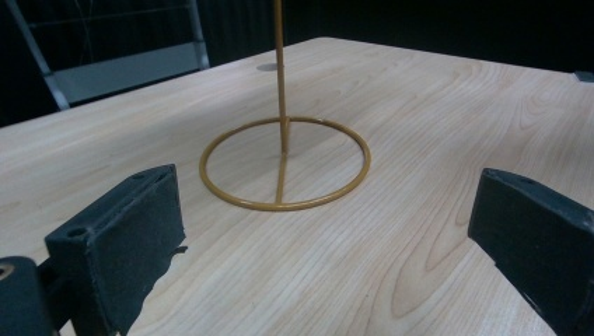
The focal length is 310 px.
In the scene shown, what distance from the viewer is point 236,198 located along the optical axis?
0.24 meters

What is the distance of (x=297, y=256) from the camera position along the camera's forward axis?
19.4cm

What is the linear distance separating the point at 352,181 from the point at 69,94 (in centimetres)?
165.2

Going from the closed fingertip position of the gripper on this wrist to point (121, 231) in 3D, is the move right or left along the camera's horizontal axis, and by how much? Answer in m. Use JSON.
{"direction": "left", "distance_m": 0.046}

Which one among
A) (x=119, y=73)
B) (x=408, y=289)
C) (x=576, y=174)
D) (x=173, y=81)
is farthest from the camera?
(x=119, y=73)

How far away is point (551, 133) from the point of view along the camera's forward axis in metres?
0.31

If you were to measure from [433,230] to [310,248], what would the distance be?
0.09 meters

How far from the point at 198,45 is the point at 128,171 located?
65.50 inches

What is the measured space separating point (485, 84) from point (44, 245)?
1.742 feet

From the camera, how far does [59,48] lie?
4.954ft

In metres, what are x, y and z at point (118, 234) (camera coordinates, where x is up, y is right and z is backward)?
(-0.014, -0.037, -0.063)

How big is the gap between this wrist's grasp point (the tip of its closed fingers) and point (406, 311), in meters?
0.10

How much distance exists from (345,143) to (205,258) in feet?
0.58

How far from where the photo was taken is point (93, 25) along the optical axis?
5.193 feet

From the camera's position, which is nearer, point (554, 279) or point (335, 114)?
point (554, 279)

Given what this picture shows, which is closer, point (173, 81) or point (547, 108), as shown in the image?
point (547, 108)

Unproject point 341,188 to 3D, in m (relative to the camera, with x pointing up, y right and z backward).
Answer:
(-0.016, 0.035, -0.246)

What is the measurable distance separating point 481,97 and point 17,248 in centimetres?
49.8

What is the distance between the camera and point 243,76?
19.92 inches

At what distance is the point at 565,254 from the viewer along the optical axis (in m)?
0.06

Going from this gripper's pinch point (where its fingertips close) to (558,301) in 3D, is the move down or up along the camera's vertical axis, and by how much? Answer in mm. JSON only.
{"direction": "down", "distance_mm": 22}

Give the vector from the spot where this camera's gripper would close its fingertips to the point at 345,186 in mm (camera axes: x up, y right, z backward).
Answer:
(-8, 29, -132)

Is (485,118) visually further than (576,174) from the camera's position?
Yes

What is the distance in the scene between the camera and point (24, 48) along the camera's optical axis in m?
1.36

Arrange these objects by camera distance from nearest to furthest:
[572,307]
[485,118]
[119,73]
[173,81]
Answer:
[572,307]
[485,118]
[173,81]
[119,73]

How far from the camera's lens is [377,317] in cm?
16.0

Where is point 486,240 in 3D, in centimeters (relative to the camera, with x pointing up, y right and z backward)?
(-2.0, 5.4, -8.6)
